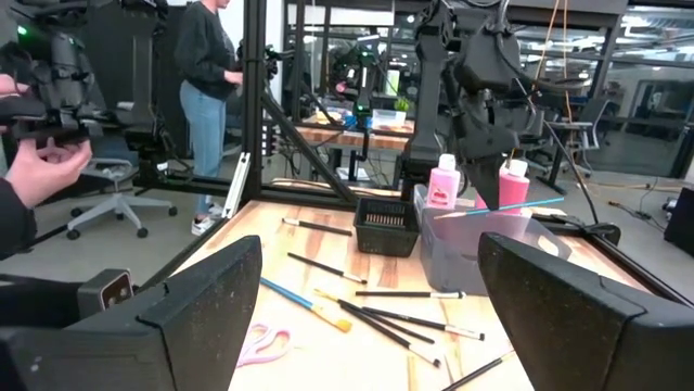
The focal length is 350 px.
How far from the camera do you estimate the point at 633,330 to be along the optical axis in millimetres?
61

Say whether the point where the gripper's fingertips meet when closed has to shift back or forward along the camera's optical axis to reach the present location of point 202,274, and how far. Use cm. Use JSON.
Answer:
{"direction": "back", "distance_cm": 3.0}

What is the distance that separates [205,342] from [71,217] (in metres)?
3.12

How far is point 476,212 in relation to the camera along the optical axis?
1.965 ft

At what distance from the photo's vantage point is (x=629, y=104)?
4.36 metres

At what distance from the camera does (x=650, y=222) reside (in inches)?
133.40

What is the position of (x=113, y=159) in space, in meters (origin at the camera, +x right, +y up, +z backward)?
(-1.465, 0.230, -2.204)

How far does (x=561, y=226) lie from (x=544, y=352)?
790 millimetres

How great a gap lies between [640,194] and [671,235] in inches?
39.68

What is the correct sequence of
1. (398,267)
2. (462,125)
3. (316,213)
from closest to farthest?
(462,125) < (398,267) < (316,213)

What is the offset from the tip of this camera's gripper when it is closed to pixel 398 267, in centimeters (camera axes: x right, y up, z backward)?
(7.2, -9.6, -45.8)

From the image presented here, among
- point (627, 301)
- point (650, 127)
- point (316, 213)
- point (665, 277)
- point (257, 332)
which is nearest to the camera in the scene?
point (627, 301)

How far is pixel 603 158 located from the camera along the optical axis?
4.58 meters

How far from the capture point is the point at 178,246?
227.7 cm

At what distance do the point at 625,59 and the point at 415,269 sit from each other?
5217 mm

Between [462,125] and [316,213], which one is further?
[316,213]

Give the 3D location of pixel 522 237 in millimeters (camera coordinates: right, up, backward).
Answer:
(305, -72, -615)

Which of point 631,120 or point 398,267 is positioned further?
point 631,120

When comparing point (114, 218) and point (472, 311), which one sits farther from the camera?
point (114, 218)

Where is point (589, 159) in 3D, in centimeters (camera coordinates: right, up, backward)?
(317.5, 48.0, -460.0)

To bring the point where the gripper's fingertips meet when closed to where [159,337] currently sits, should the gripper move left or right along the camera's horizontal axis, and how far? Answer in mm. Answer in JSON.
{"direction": "left", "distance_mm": 42}

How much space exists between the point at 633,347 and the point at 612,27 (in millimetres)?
5573

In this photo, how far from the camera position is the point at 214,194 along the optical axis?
32.13 inches

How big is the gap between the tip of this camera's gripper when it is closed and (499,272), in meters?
0.04

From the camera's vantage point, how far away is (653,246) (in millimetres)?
2831

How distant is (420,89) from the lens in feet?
2.31

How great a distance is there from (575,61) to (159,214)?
491.6 centimetres
